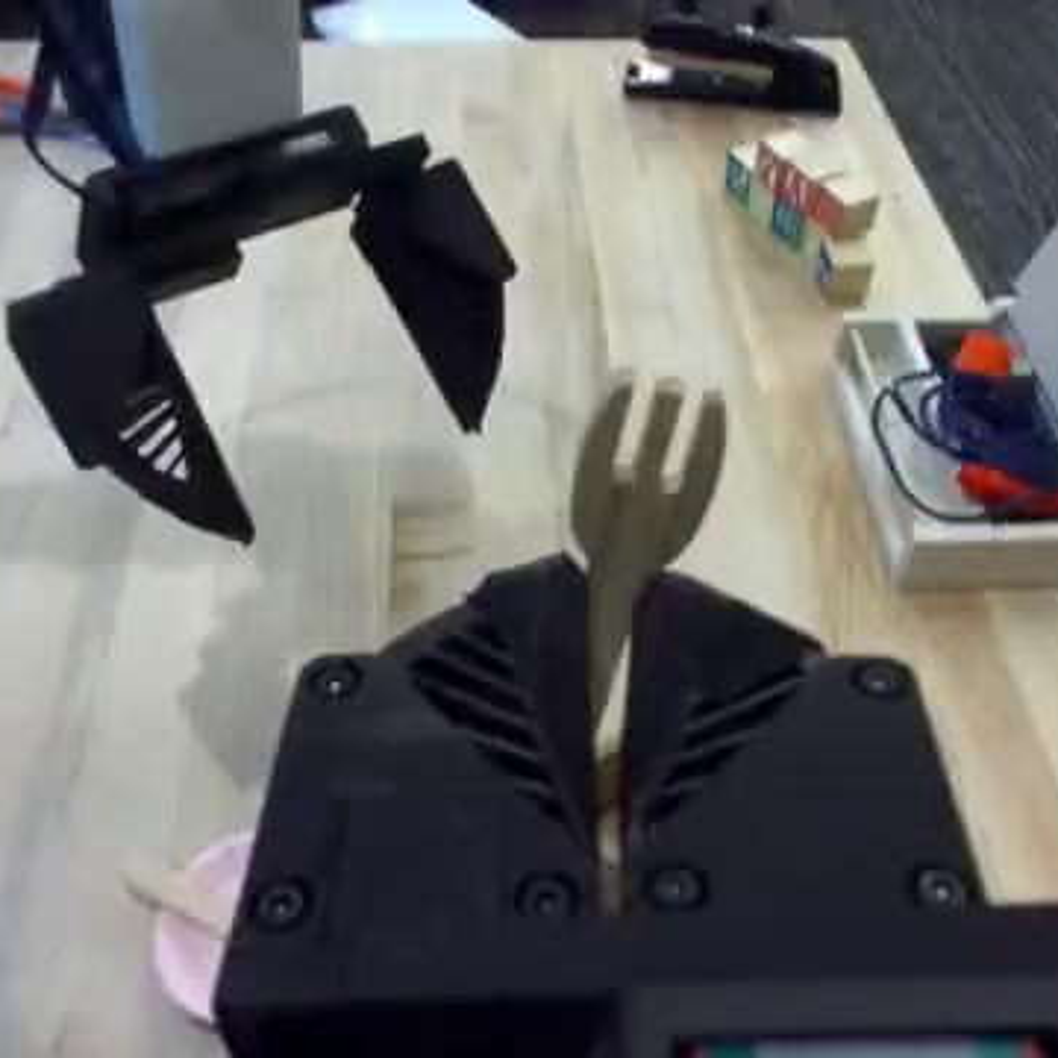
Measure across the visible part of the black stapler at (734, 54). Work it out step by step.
Actual size ≈ 15.6 cm
Edge pixels: (645, 46), (832, 63)
Size in pixels = √((832 - 645)² + (63 - 46)²) = 188 px
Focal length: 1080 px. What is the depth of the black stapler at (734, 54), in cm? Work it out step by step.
Distance from the camera = focal length × actual size / size in pixels = 1080 × 15.6 / 188 = 89.6 cm
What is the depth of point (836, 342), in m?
0.72
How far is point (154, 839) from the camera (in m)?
0.47
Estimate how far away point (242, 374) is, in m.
0.67
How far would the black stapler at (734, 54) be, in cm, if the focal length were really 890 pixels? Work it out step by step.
Distance from the camera = focal length × actual size / size in pixels = 890 × 15.6 / 188 = 73.9 cm
